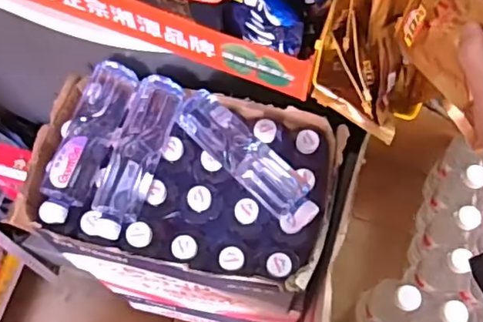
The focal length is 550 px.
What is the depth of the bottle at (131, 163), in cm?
76.9
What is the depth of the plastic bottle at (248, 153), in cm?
75.6
